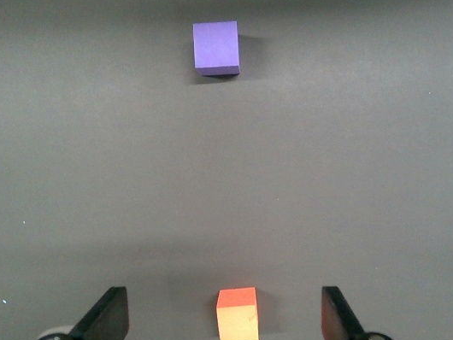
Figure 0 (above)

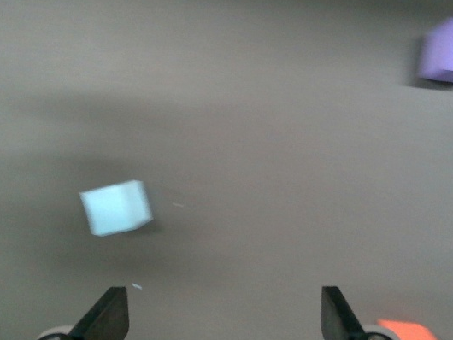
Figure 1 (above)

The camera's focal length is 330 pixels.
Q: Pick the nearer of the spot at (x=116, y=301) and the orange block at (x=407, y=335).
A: The spot at (x=116, y=301).
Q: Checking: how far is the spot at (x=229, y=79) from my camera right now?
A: Approximately 19 inches.
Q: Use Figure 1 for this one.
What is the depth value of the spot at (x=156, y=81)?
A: Approximately 19 inches.
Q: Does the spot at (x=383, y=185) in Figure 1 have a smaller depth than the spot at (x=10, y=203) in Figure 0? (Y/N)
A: Y.
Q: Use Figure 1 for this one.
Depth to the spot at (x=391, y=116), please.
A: Approximately 18 inches.
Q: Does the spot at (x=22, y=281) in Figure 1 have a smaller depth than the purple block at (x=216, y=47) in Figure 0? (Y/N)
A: N.
